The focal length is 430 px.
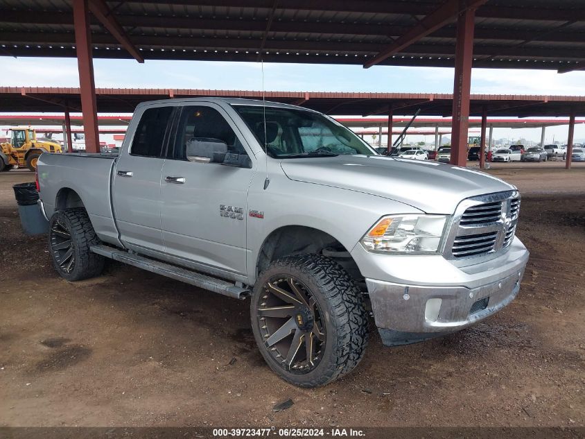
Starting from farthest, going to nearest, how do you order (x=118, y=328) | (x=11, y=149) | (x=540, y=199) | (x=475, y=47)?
(x=11, y=149) > (x=475, y=47) > (x=540, y=199) > (x=118, y=328)

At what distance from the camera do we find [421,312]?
2.44 m

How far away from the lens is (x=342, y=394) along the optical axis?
2846mm

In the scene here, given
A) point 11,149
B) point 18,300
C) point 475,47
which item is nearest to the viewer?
point 18,300

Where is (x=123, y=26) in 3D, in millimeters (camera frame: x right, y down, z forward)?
(-4753, -5422, 11996)

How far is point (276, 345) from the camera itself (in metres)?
3.05

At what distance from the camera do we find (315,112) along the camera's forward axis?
14.6 feet

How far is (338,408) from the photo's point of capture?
268cm

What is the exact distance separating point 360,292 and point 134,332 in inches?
85.4

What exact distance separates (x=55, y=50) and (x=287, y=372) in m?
14.6

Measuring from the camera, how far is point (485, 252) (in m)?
2.82

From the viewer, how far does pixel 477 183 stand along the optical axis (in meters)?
2.83

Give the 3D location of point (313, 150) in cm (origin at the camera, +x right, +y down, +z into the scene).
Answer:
(18, -60, 368)

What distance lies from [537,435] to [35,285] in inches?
204

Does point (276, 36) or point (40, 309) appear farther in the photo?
point (276, 36)

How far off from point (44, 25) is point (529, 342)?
44.2 feet

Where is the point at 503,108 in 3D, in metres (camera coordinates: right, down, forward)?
(13.61, -7.15, 27.61)

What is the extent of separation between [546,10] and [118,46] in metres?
12.5

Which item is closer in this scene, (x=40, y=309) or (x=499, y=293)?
(x=499, y=293)

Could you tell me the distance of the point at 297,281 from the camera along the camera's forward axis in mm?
2803

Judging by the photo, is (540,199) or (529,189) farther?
(529,189)

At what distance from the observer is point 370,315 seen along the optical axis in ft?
9.53

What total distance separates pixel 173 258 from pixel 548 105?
31525 mm
